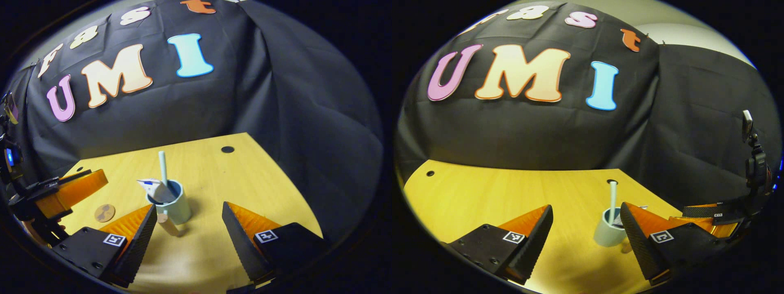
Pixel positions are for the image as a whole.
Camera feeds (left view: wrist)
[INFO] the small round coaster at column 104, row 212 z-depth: 0.28 m.
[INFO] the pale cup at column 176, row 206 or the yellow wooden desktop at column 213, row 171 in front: The pale cup.
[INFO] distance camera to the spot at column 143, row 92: 0.55 m.
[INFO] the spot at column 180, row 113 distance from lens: 0.62 m.
